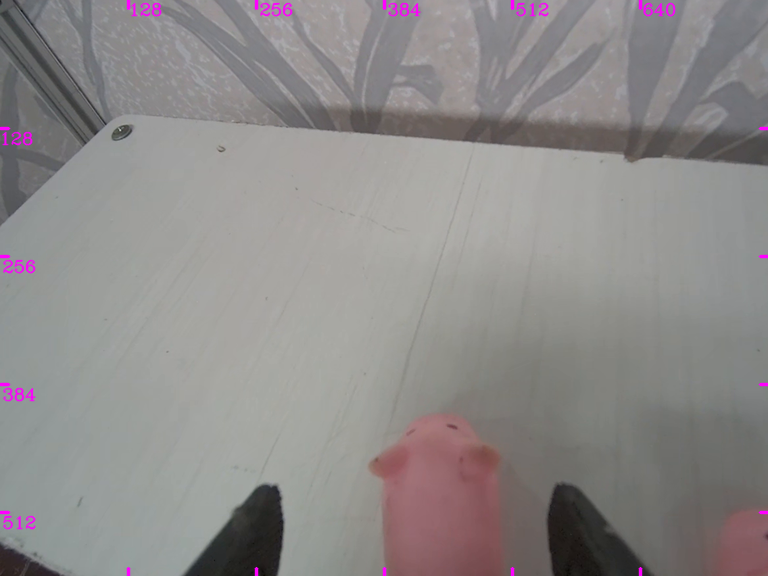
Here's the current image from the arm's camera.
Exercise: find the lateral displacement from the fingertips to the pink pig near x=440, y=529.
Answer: To line the gripper up with the pink pig near x=440, y=529, it needs to move 0.8 cm to the right.
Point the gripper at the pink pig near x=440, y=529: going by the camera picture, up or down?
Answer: To aim directly at the pink pig near x=440, y=529, the end effector must shift, in its own camera frame, down.
